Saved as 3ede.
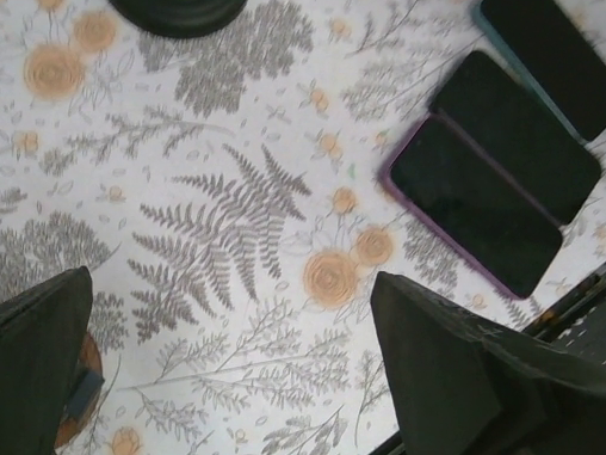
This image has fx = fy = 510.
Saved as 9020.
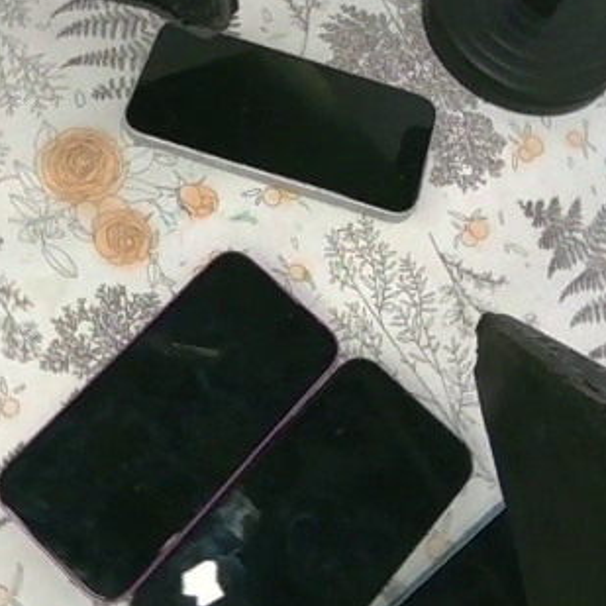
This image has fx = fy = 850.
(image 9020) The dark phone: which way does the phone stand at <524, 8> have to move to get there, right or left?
Left.

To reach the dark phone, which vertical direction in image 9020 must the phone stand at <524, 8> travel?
Down.

